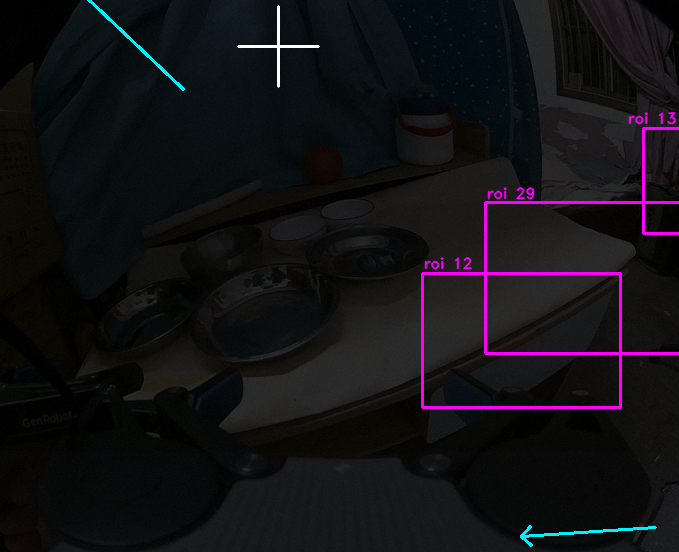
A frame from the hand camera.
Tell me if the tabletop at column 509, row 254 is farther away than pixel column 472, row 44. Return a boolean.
false

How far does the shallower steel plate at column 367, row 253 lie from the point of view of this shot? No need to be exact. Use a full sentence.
The shallower steel plate at column 367, row 253 is at a depth of 39 centimetres.

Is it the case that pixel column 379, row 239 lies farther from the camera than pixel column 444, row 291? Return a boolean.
true

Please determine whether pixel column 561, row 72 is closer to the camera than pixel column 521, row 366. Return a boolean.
false

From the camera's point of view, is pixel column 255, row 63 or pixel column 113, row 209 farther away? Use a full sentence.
In this photo, of pixel column 113, row 209 and pixel column 255, row 63, the more distant one is pixel column 255, row 63.

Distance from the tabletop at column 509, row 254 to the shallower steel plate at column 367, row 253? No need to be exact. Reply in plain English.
Straight-line distance, the shallower steel plate at column 367, row 253 to the tabletop at column 509, row 254: 18 centimetres.

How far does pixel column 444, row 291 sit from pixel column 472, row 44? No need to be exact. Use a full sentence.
distance from pixel column 472, row 44 to pixel column 444, row 291 is roughly 59 centimetres

